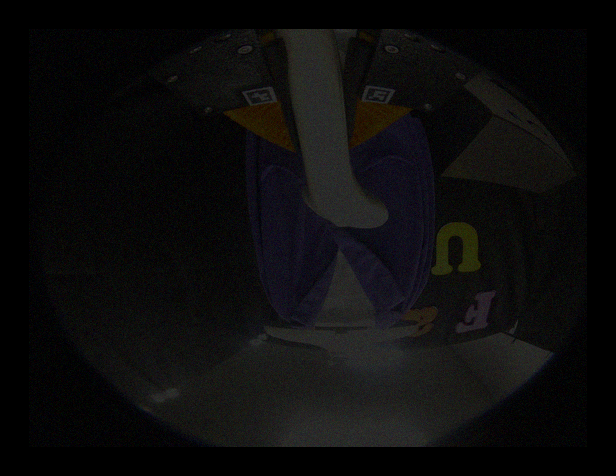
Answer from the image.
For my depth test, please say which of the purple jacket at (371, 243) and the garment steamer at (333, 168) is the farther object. the purple jacket
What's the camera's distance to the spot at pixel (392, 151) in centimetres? 32.3 centimetres
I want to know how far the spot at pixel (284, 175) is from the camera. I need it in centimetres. 35.7 centimetres
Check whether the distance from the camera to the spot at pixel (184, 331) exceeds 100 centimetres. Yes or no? no
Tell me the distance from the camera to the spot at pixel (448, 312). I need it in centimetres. 76.3 centimetres
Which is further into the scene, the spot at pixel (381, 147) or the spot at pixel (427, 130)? the spot at pixel (427, 130)
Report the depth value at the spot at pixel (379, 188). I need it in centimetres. 34.0 centimetres
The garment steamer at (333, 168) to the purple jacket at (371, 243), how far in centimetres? 25.5 centimetres
